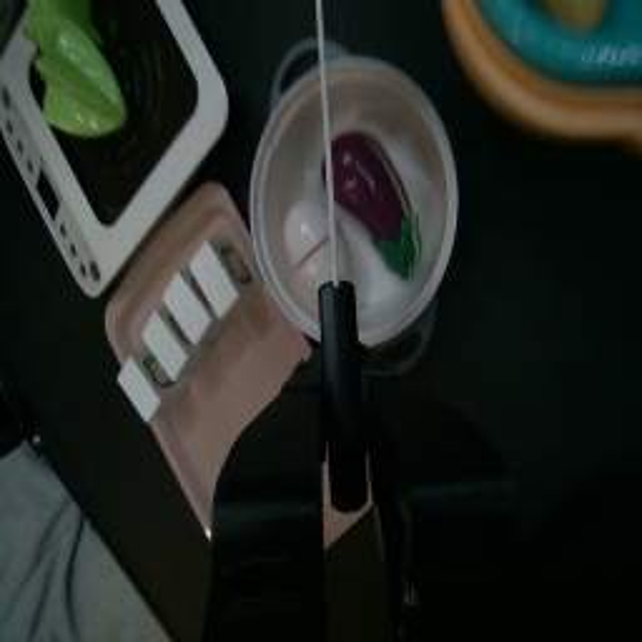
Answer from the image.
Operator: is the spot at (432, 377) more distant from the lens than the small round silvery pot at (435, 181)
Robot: Yes
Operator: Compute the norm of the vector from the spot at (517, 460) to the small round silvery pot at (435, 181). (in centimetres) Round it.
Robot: Straight line: 14 centimetres.
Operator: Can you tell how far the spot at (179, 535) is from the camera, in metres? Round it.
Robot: The camera is 0.33 metres from the spot at (179, 535).
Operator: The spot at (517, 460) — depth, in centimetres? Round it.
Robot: The camera is 24 centimetres from the spot at (517, 460).
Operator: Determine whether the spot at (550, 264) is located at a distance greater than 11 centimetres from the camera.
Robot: Yes
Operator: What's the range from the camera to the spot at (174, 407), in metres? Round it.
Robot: The spot at (174, 407) sits about 0.32 metres away.
